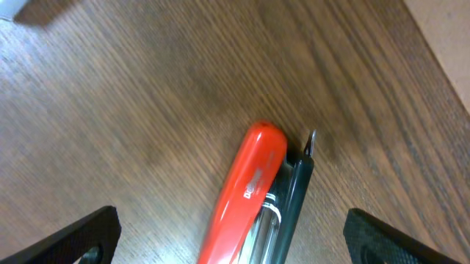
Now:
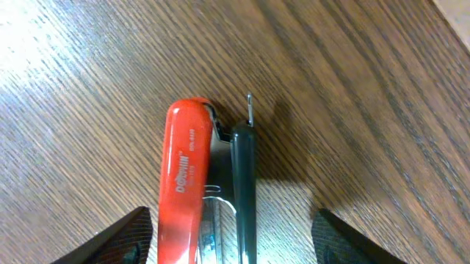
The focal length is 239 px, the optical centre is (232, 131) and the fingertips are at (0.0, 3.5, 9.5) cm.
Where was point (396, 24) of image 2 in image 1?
[412, 78]
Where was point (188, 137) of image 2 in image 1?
[267, 156]
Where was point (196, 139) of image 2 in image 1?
[273, 159]
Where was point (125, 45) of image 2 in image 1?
[196, 73]
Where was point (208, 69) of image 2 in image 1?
[265, 99]
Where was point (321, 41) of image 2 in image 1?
[356, 86]
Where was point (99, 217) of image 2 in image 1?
[153, 219]
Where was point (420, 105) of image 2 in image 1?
[425, 140]
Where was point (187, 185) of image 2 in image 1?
[254, 193]
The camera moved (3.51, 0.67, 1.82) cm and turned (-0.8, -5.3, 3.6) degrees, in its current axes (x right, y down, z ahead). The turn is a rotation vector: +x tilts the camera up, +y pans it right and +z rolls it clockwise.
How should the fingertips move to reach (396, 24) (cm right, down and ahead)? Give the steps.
In image 1: (412, 78)
Lens distortion: small
With the camera's turn undone = (412, 78) rotated by (0.8, 5.3, -3.6) degrees = (446, 57)
Parallax in x = 446 − 396 = 50 px
Pixels from centre = 446 − 232 = 214 px
Depth = (focal length × move right − pixels from centre × move ahead) / parallax = (239 × 3.51 − 214 × 1.82) / 50 = (838.89 − 389.48) / 50 = 449.41 / 50 = 9.0 cm
Right of the camera = (x − centre x) × depth / focal length = (396 − 232) × 9.0 / 239 = 6.2 cm
Down from the camera = (y − centre y) × depth / focal length = (24 − 131) × 9.0 / 239 = -4.0 cm
Offset = (right, down, depth) − fingertips = (6.2, -4.0, 9.0) − (0.0, 3.5, 9.5) = (6.2, -7.5, -0.5) cm
Is that point where the fingertips would close? no
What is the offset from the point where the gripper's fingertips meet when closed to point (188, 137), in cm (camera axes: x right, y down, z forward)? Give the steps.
In image 1: (267, 156)
Lens distortion: small
With the camera's turn undone = (267, 156) rotated by (0.8, 5.3, -3.6) degrees = (291, 150)
Parallax in x = 291 − 188 = 103 px
Pixels from centre = 291 − 232 = 59 px
Depth = (focal length × move right − pixels from centre × move ahead) / parallax = (239 × 3.51 − 59 × 1.82) / 103 = (838.89 − 107.38) / 103 = 731.51 / 103 = 7.1 cm
Right of the camera = (x − centre x) × depth / focal length = (188 − 232) × 7.1 / 239 = -1.3 cm
Down from the camera = (y − centre y) × depth / focal length = (137 − 131) × 7.1 / 239 = 0.2 cm
Offset = (right, down, depth) − fingertips = (-1.3, 0.2, 7.1) − (0.0, 3.5, 9.5) = (-1.3, -3.3, -2.4) cm
Is that point where the fingertips would close? no
